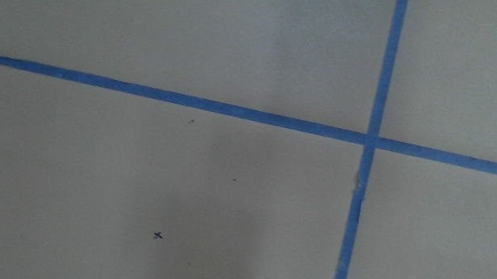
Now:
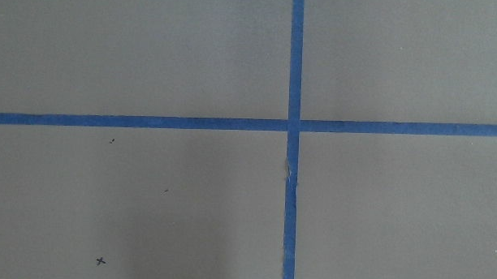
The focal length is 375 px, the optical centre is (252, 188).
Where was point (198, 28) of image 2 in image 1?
[295, 29]
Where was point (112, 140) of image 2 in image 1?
[190, 122]
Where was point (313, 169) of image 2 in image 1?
[382, 186]
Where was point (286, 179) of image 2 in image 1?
[353, 192]
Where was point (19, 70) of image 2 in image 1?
[113, 37]
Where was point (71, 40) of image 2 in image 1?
[169, 18]
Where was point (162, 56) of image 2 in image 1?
[255, 49]
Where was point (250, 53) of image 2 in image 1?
[341, 62]
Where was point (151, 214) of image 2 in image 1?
[215, 201]
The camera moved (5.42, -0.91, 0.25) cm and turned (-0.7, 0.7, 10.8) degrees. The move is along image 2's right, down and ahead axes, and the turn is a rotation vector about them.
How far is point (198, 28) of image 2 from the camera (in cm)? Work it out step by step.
In image 1: (295, 29)
Lens distortion: small
Without the rotation = (295, 29) rotated by (0.7, -0.7, -10.8) degrees = (260, 19)
Parallax in x = 260 − 198 = 62 px
Pixels from centre = 260 − 252 = 8 px
Depth = (focal length × move right − pixels from centre × move ahead) / parallax = (375 × 5.42 − 8 × 0.25) / 62 = (2032.5 − 2) / 62 = 2030.5 / 62 = 32.8 cm
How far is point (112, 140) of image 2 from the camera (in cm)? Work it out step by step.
In image 1: (190, 122)
Lens distortion: small
Without the rotation = (190, 122) rotated by (0.7, -0.7, -10.8) degrees = (173, 130)
Parallax in x = 173 − 112 = 61 px
Pixels from centre = 173 − 252 = -79 px
Depth = (focal length × move right − pixels from centre × move ahead) / parallax = (375 × 5.42 − (-79) × 0.25) / 61 = (2032.5 − (-19.75)) / 61 = 2052.25 / 61 = 33.6 cm
